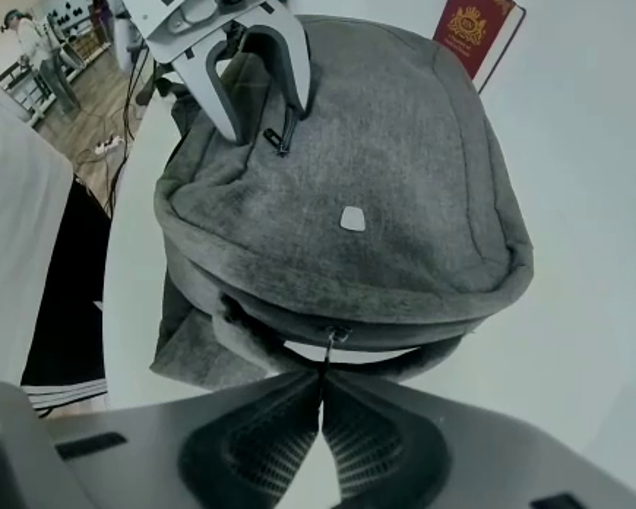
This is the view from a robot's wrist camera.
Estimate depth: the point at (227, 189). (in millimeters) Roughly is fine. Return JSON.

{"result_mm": 152}

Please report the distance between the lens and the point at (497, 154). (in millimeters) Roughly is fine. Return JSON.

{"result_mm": 187}

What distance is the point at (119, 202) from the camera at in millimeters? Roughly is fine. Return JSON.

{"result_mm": 191}

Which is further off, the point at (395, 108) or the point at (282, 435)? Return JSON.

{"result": "point at (395, 108)"}

